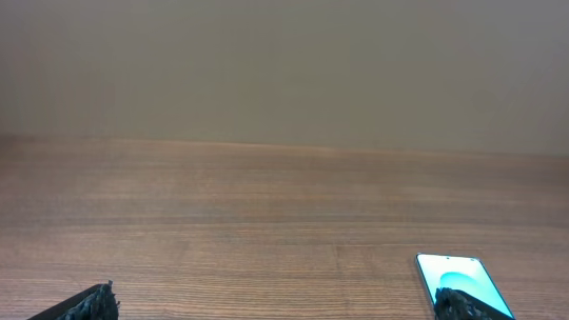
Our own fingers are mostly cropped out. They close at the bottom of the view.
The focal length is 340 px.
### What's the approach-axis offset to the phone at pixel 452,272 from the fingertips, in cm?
20.5 cm

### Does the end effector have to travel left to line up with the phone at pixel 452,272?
No

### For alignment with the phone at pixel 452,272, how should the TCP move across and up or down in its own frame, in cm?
17.5 cm right / 16.4 cm down

